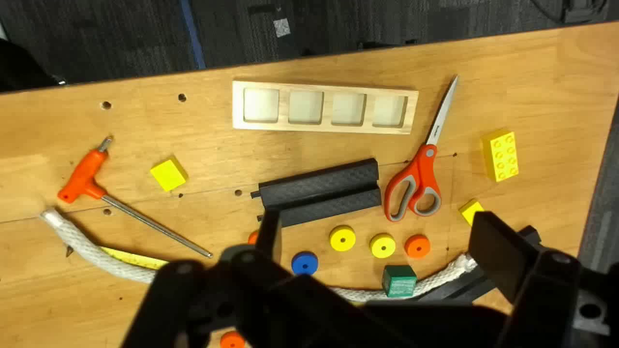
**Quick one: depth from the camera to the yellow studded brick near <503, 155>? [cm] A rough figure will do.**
46 cm

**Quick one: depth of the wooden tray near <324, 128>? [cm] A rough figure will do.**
42 cm

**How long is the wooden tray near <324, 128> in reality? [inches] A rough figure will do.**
8 in

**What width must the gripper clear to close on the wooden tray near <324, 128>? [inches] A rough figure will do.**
2 in

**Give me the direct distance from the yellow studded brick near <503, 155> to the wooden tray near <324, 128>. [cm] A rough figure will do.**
24 cm

